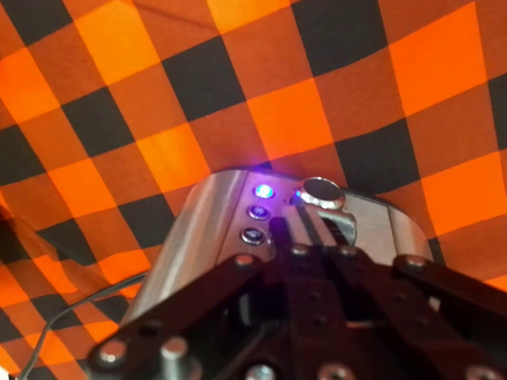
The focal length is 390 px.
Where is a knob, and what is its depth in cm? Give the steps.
Position in the image: (319, 193)
Endpoints: (298, 187), (344, 197)
Span in the image = sqrt((344 - 298)^2 + (197 - 187)^2) = 47 px
Actual span ≈ 2.3 cm
Depth = focal length * actual span / span in the image = 390 * 2.3 / 47 = 19.1 cm
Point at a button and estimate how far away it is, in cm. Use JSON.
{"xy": [251, 234], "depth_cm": 17.8}
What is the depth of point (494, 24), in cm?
18.6
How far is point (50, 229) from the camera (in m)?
0.307
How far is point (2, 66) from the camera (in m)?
0.261
